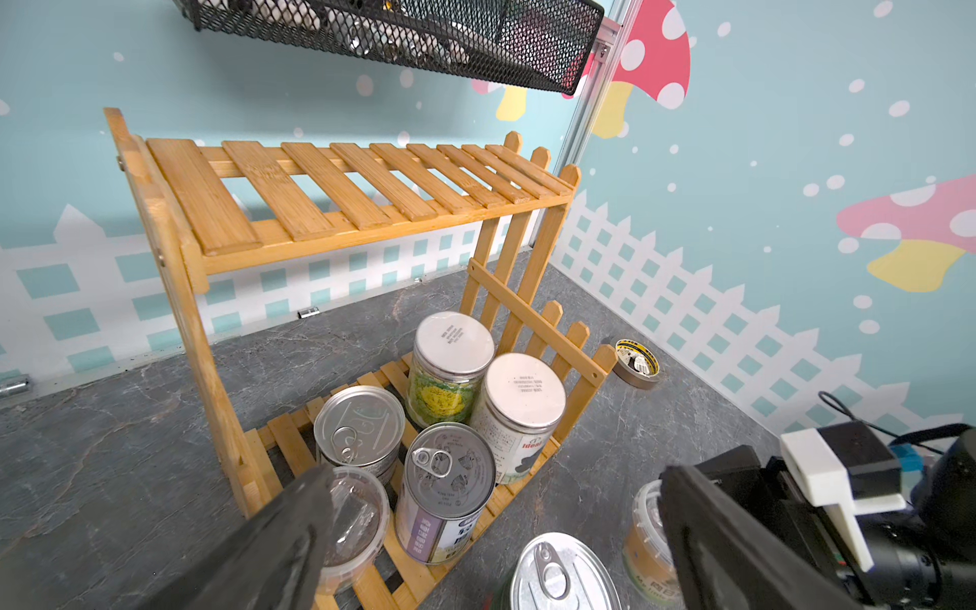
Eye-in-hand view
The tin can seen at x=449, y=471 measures 0.066 m across.
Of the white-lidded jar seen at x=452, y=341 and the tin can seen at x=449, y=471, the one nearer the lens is the tin can.
